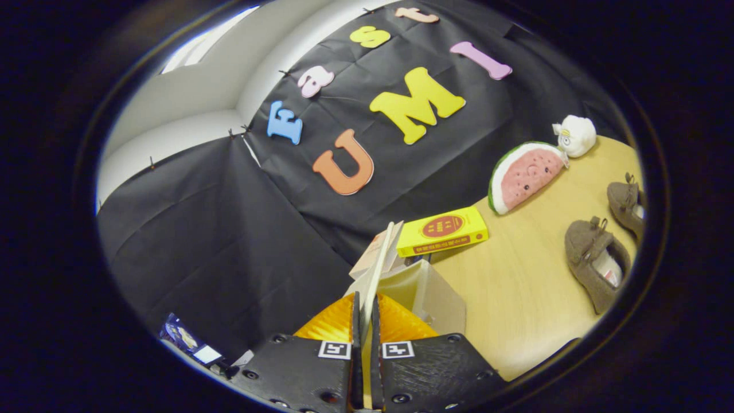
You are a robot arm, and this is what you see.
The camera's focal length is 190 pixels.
Seen from the camera, the white storage box at (426, 290) lies at a depth of 208 millimetres.
The surface at (459, 226) is at a depth of 487 millimetres.
The direct distance between the white storage box at (426, 290) and the surface at (459, 226) works out to 338 millimetres.
The camera is separated from the surface at (377, 103) by 727 millimetres.
